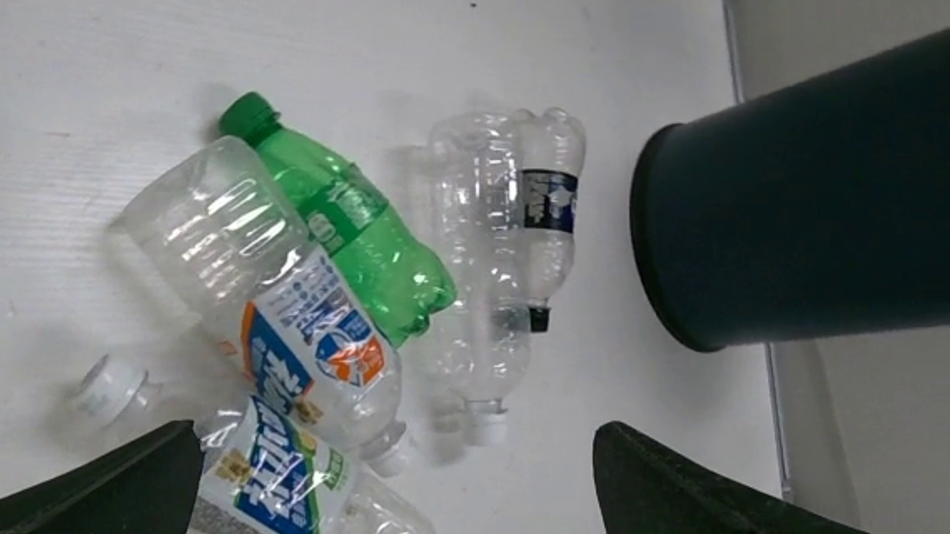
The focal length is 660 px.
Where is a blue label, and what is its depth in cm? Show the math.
Location: (546, 187)
Edges: (550, 171), (550, 229)
Size in pixels = 229 - 171 = 58 px
Actual size ~ 4.0 cm
Depth = focal length * actual size / size in pixels = 660 * 4.0 / 58 = 45.5 cm
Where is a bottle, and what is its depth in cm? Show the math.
Location: (399, 279)
Edges: (248, 93), (428, 319)
Size in pixels = sqrt((428 - 248)**2 + (319 - 93)**2) = 289 px
Actual size ~ 15.6 cm
Depth = focal length * actual size / size in pixels = 660 * 15.6 / 289 = 35.6 cm
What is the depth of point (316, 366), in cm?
31.9
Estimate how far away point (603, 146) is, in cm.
57.9
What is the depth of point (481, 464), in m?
0.465
